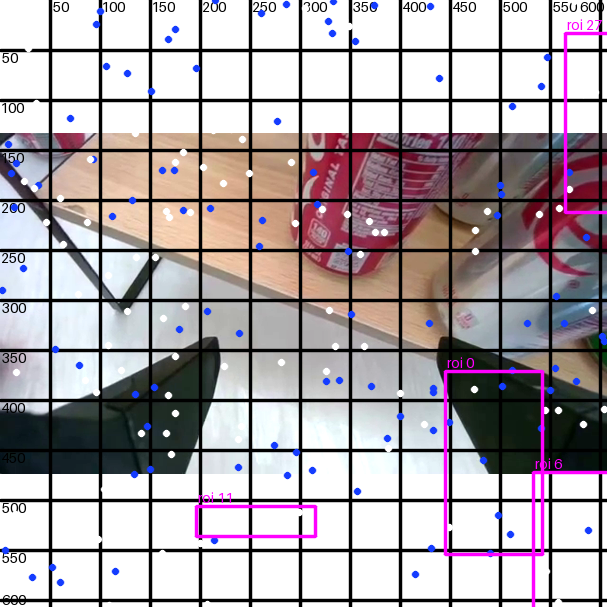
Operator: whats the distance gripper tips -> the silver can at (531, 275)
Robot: 8.5 centimeters.
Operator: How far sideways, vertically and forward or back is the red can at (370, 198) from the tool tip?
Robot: Right: 1.7 centimeters, up: 5.2 centimeters, forward: 3.5 centimeters.
